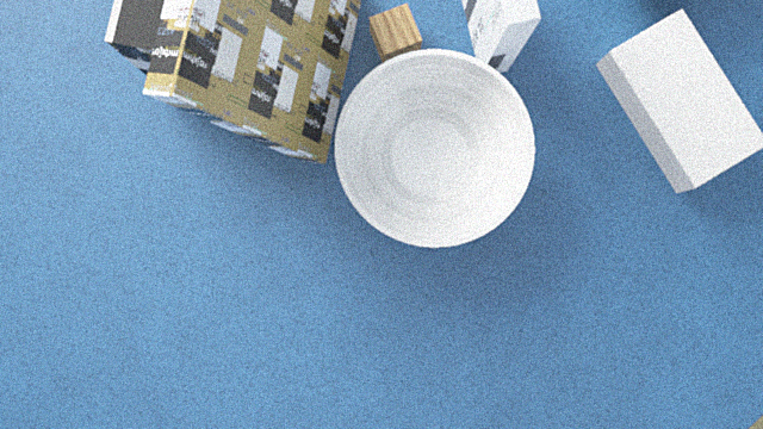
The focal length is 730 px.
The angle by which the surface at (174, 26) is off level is 26 degrees.
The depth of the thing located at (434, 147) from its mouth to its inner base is 2 inches.
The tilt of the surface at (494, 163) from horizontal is 48 degrees.
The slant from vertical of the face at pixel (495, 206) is 32 degrees.
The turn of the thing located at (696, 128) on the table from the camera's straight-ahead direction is 34 degrees.
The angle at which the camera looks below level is 86 degrees.
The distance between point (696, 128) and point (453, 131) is 7 inches.
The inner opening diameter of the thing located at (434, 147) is 6 inches.
